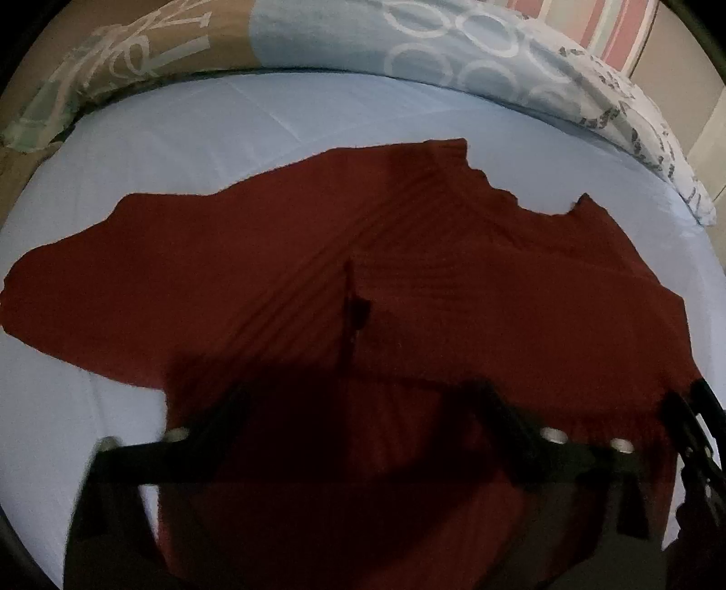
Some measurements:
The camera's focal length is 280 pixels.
i need the depth for the point at (247, 114)
Answer: The z-distance from the camera to the point at (247, 114) is 23.5 cm.
i need the depth for the point at (176, 410)
Answer: The z-distance from the camera to the point at (176, 410) is 10.9 cm.
i need the depth for the point at (473, 335)
Answer: The z-distance from the camera to the point at (473, 335) is 13.3 cm.
i need the depth for the point at (381, 485)
Answer: The z-distance from the camera to the point at (381, 485) is 10.1 cm.
i need the depth for the point at (469, 267)
Answer: The z-distance from the camera to the point at (469, 267) is 15.1 cm.
